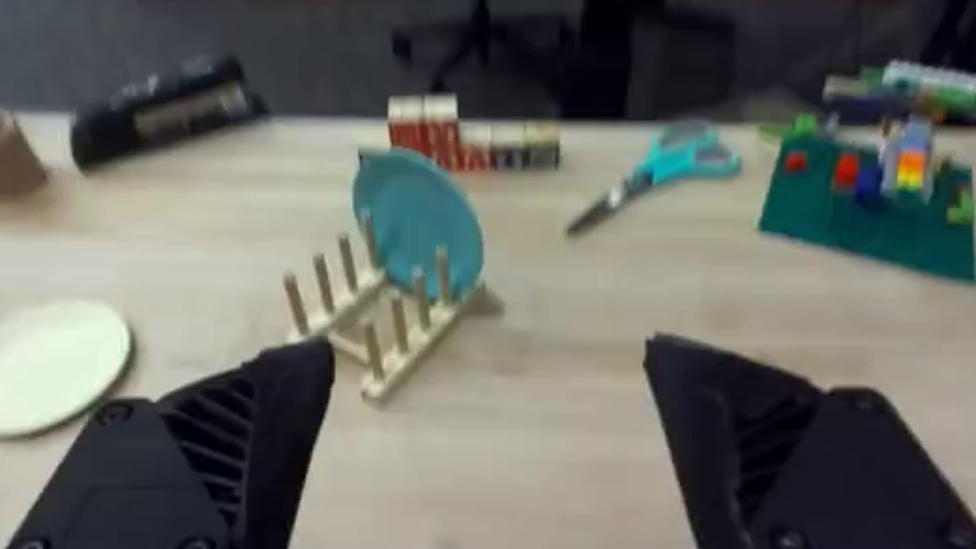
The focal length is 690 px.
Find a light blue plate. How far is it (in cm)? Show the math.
Location: (413, 201)
Opposite edges: (382, 154), (457, 295)
Span in pixels = √((457 − 382)² + (295 − 154)²) = 160 px
True span ≈ 10.8 cm
Depth = focal length × true span ÷ span in pixels = 690 × 10.8 ÷ 160 = 46.6 cm
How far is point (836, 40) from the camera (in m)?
2.61
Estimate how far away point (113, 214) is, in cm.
59.3
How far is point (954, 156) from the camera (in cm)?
63.2
